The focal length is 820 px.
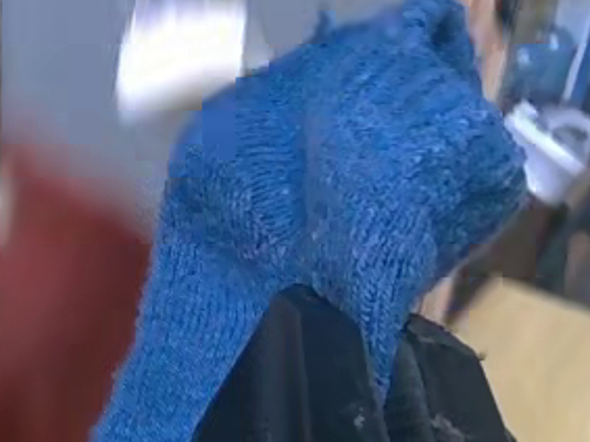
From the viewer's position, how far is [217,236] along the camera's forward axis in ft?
0.391

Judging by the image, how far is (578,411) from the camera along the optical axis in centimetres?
47.1

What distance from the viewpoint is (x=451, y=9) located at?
13.6 centimetres

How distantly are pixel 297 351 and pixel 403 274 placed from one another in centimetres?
2.0

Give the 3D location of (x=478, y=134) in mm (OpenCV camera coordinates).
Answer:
(24, -11, 109)

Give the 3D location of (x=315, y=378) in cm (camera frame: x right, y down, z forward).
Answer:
(0.2, 1.3, 6.9)

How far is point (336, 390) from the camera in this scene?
0.068 m

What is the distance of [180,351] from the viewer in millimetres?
111

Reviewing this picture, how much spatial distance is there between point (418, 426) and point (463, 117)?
53 mm

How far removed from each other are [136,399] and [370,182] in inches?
1.65

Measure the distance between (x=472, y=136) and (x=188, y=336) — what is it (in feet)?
0.151

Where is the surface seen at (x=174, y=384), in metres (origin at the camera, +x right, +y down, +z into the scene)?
(-0.016, 0.021, 0.107)

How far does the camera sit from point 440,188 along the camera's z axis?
10.2 centimetres

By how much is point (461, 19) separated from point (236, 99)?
39 millimetres

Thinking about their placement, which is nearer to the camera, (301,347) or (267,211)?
(301,347)

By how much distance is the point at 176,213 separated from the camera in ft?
0.424

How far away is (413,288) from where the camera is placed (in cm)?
8.9

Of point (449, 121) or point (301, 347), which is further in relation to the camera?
point (449, 121)

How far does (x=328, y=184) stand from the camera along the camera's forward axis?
0.103 metres

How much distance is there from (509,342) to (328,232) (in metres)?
0.463
